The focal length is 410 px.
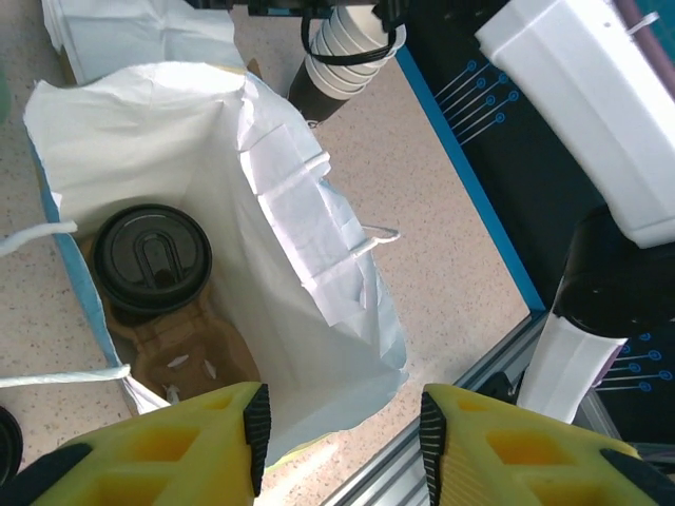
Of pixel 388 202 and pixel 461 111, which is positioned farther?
pixel 461 111

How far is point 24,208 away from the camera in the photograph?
1.275 ft

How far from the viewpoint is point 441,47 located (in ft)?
2.579

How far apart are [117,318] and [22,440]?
0.119 metres

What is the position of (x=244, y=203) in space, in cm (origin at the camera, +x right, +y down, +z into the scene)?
(-6.9, -3.6, 30.3)

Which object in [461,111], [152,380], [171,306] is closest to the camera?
[171,306]

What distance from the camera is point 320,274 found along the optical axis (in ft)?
0.873

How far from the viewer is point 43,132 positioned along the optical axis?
7.68 inches

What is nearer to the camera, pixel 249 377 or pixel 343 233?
pixel 343 233

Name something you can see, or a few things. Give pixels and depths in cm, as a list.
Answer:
- bag (306, 264): 26.9 cm
- coffee (153, 258): 31.0 cm

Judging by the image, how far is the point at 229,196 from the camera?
0.320 m

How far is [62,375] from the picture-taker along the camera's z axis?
150 millimetres

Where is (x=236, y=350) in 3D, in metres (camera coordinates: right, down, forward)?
(-0.101, 0.099, 0.412)

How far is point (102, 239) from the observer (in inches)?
11.84

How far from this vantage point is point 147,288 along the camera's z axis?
0.987ft

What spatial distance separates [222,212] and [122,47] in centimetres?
25.6

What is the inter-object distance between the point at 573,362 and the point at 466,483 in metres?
0.356

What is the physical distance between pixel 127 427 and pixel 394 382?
17.8 centimetres
